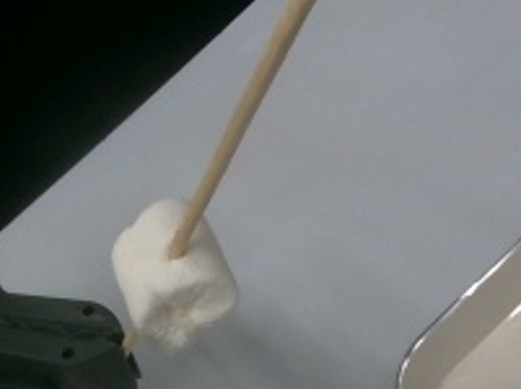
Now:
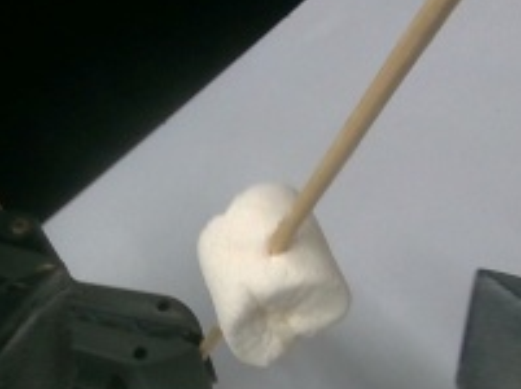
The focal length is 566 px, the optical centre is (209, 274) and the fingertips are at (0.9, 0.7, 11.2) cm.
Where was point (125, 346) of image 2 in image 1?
[55, 348]
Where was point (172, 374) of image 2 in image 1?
[98, 372]
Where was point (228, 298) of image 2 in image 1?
[137, 298]
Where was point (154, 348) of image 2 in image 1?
[80, 349]
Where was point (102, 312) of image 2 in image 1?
[33, 319]
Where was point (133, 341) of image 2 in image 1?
[62, 343]
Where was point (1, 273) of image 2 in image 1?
out of view
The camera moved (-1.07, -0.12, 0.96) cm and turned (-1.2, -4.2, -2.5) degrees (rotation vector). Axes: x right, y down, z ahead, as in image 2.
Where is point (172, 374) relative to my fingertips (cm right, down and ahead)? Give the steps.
Match in image 1: (98, 372)
Lens distortion: small
Without the rotation = (98, 372) rotated by (1.2, 4.2, 2.5) degrees = (137, 355)
Disparity in x = 137 − 172 = -35 px
Pixels from centre = 137 − 209 = -72 px
Depth = (focal length × move right − pixels from centre × move ahead) ÷ disparity = (566 × (-1.07) − (-72) × 0.96) ÷ (-35) = (-605.62 − (-69.12)) ÷ (-35) = -536.5 ÷ (-35) = 15.3 cm
Right of the camera = (x − centre x) × depth ÷ focal length = (172 − 209) × 15.3 ÷ 566 = -1.0 cm
Down from the camera = (y − centre y) × depth ÷ focal length = (374 − 274) × 15.3 ÷ 566 = 2.7 cm
Offset = (right, down, depth) − fingertips = (-1.0, 2.7, 15.3) − (0.9, 0.7, 11.2) = (-1.9, 2.0, 4.1) cm
Between the fingers? no
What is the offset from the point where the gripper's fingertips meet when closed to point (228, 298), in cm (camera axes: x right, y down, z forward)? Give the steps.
Match in image 1: (137, 298)
Lens distortion: small
Without the rotation = (137, 298) rotated by (1.2, 4.2, 2.5) degrees = (178, 284)
Disparity in x = 178 − 228 = -50 px
Pixels from centre = 178 − 209 = -31 px
Depth = (focal length × move right − pixels from centre × move ahead) ÷ disparity = (566 × (-1.07) − (-31) × 0.96) ÷ (-50) = (-605.62 − (-29.76)) ÷ (-50) = -575.86 ÷ (-50) = 11.5 cm
Right of the camera = (x − centre x) × depth ÷ focal length = (228 − 209) × 11.5 ÷ 566 = 0.4 cm
Down from the camera = (y − centre y) × depth ÷ focal length = (298 − 274) × 11.5 ÷ 566 = 0.5 cm
Offset = (right, down, depth) − fingertips = (0.4, 0.5, 11.5) − (0.9, 0.7, 11.2) = (-0.5, -0.2, 0.3) cm
Between the fingers? yes
